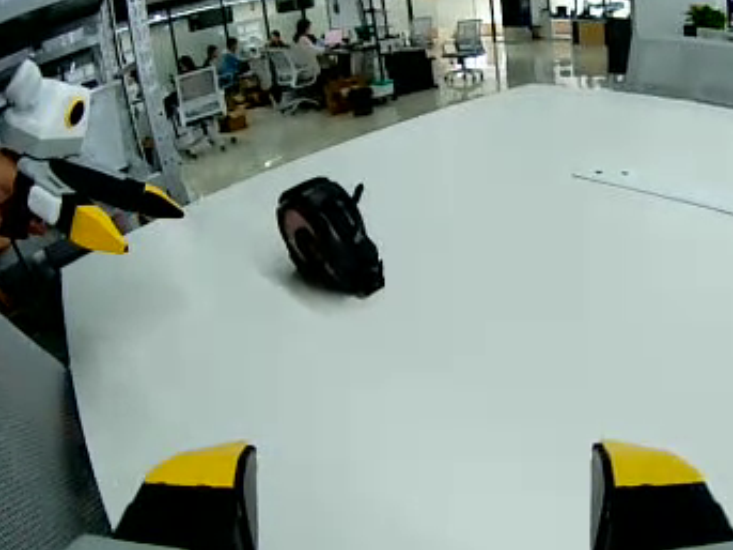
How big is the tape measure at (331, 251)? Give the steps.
Physical size ≈ 9.6 cm
Edges: (313, 178), (342, 292)
Apparent size = √((342 − 313)² + (292 − 178)²) = 118 px
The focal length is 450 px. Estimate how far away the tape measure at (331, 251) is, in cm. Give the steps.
Distance from the camera = focal length × physical size / apparent size = 450 × 9.6 / 118 = 36.6 cm
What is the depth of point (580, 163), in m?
0.578
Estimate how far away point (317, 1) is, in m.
5.221
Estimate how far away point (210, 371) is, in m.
0.293
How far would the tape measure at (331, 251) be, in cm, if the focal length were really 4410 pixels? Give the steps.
Distance from the camera = focal length × physical size / apparent size = 4410 × 9.6 / 118 = 358.8 cm
